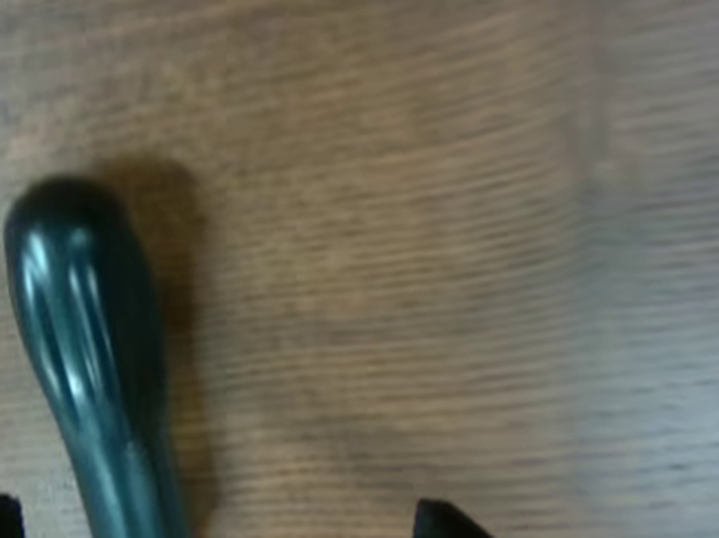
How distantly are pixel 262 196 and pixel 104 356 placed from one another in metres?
0.037

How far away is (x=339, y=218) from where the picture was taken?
0.120 meters

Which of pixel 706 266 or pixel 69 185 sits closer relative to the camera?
pixel 69 185

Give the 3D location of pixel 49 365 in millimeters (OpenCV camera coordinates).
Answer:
(-48, 15, 105)

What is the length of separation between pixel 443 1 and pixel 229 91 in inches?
1.37

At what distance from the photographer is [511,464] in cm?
13.8

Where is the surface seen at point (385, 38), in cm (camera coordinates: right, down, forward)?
(0.4, -3.5, 11.2)

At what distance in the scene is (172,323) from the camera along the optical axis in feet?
0.403

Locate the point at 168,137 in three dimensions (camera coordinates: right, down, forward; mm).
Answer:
(-31, -22, 113)

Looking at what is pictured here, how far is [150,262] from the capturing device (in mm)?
119

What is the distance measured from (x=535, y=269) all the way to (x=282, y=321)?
0.043m

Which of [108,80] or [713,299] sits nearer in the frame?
[108,80]

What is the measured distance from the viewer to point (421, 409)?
13.3 cm

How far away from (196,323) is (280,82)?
0.044 meters

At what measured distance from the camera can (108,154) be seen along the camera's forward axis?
0.369 ft

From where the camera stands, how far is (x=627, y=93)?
0.119 m

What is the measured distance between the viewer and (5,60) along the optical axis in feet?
0.348

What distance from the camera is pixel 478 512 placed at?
141mm

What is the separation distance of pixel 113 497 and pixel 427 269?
6.6 centimetres

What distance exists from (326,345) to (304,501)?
0.108 feet
